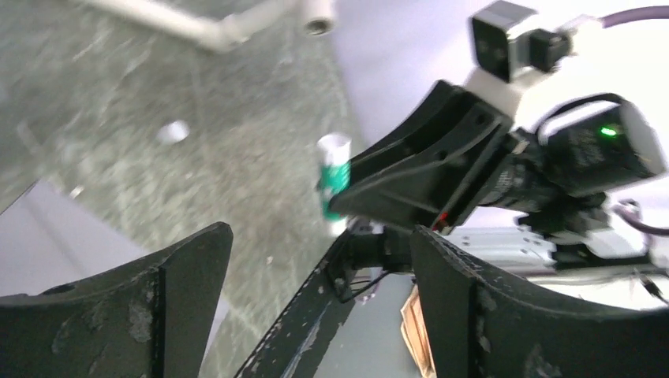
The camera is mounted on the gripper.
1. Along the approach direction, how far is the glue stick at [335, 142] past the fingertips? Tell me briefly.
I'd say 8.1 cm.
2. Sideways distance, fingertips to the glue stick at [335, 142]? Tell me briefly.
0.7 cm right to line up with the glue stick at [335, 142].
